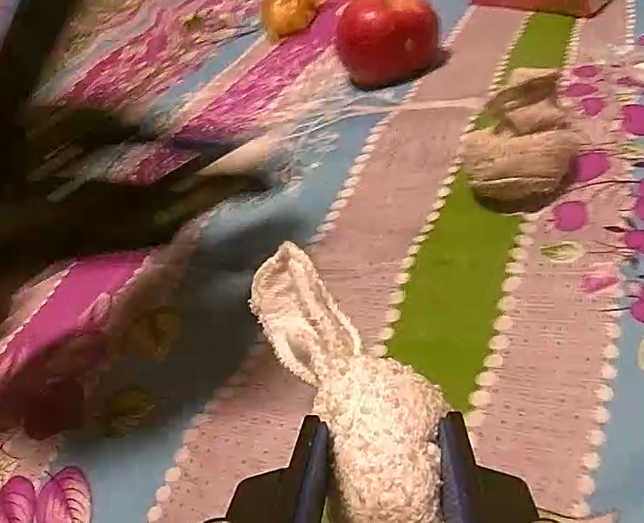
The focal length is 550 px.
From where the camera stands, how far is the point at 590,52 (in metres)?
0.331

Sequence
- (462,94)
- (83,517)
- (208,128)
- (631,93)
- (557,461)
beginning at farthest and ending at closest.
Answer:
(208,128), (462,94), (631,93), (83,517), (557,461)

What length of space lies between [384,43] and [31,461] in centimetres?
34.3

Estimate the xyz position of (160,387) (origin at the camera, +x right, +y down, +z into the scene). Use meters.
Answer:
(-0.077, 0.058, 0.247)

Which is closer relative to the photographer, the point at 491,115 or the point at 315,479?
the point at 315,479

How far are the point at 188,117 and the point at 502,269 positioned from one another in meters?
0.342

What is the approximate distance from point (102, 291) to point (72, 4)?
0.750 feet

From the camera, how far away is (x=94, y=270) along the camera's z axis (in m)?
0.348

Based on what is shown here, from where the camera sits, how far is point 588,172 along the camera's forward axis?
243 millimetres

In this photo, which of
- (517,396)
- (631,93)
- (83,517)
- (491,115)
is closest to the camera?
(517,396)

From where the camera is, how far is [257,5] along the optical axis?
2.163 feet

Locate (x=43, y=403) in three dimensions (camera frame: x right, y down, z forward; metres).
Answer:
(-0.156, 0.075, 0.268)

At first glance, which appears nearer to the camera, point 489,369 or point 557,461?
point 557,461

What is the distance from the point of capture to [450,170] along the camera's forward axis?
28.3 centimetres

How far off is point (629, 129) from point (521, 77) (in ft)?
0.248

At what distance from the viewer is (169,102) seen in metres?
0.525

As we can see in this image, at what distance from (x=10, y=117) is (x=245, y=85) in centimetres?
36.3

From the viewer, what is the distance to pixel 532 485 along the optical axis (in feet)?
0.502

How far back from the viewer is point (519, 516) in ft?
0.260

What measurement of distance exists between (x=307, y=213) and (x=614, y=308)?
0.561 ft

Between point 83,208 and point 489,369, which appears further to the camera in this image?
point 489,369

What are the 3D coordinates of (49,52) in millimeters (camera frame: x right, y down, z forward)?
(-77, -58, 131)

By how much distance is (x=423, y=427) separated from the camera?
112mm
